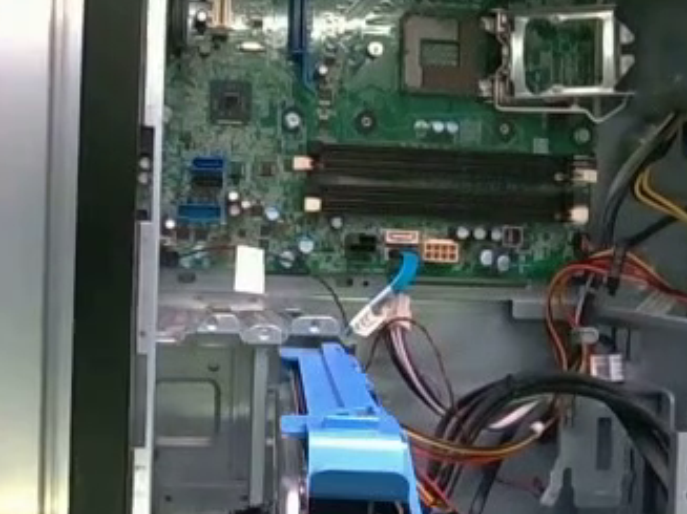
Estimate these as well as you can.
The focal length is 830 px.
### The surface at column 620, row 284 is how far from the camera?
~43.8 centimeters.

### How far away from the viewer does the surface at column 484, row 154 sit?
~45.8 centimeters.

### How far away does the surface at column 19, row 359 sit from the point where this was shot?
~43.8 centimeters.

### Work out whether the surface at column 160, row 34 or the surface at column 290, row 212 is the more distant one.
The surface at column 290, row 212.

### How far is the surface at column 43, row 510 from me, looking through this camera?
~44.2 centimeters.

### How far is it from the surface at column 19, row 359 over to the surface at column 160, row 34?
~23.1 centimeters.

